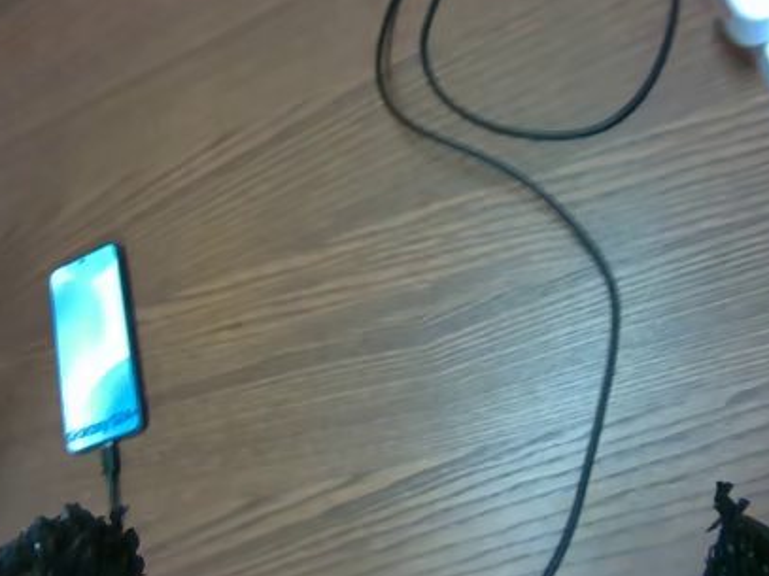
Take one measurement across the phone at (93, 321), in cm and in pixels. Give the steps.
True size ≈ 15.7 cm
Opposite edges: (86, 254), (106, 442)
Size in the image = √((106 - 86)² + (442 - 254)²) = 189 px
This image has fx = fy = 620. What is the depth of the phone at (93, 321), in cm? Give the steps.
Depth = focal length × true size / size in the image = 620 × 15.7 / 189 = 51.5 cm
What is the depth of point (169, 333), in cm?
47.1
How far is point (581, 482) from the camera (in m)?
0.353
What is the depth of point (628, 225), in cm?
37.2
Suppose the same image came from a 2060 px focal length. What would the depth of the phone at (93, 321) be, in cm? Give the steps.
Depth = focal length × true size / size in the image = 2060 × 15.7 / 189 = 171.1 cm
